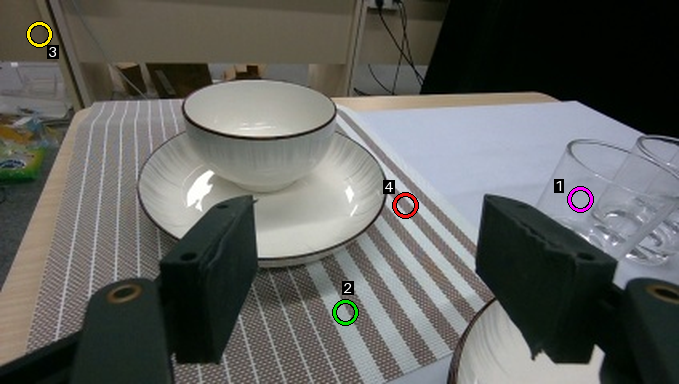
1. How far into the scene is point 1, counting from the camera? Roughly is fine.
around 23 cm
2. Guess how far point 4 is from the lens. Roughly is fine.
around 31 cm
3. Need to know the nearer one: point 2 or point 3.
point 2
